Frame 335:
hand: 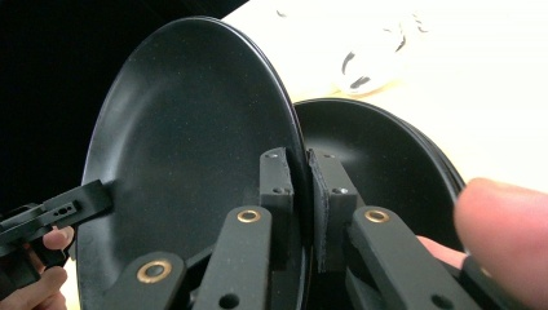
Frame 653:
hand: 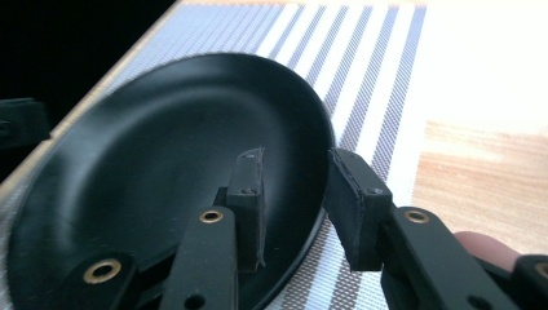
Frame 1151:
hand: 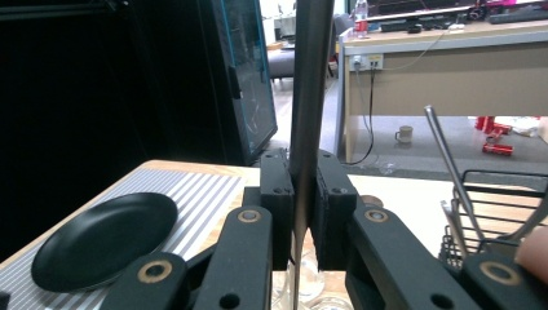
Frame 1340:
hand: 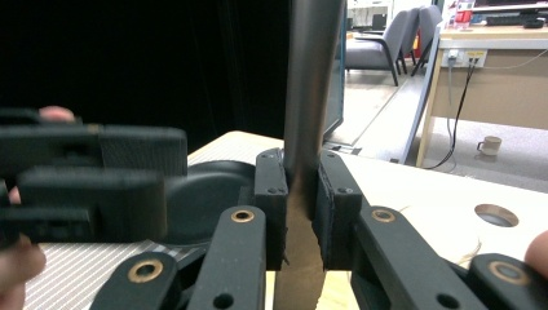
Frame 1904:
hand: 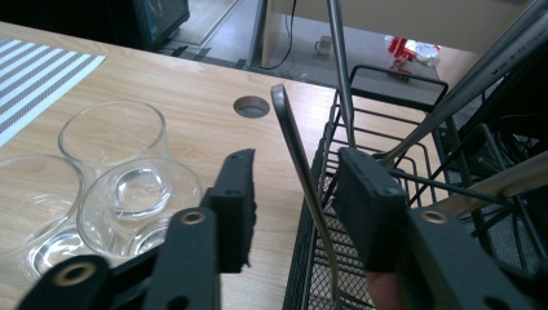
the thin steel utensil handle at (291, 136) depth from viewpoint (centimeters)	6.7
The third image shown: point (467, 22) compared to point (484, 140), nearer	point (467, 22)
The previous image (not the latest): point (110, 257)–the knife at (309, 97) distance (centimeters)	41.3
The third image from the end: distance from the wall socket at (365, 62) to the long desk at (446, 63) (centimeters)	38.0
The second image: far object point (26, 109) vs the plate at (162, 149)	plate at (162, 149)
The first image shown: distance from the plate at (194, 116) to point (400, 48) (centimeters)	17.1
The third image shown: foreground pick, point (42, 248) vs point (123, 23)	point (42, 248)
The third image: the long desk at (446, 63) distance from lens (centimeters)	135.4
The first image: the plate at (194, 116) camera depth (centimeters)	18.3
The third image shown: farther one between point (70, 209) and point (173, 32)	point (173, 32)
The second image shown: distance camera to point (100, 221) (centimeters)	18.9
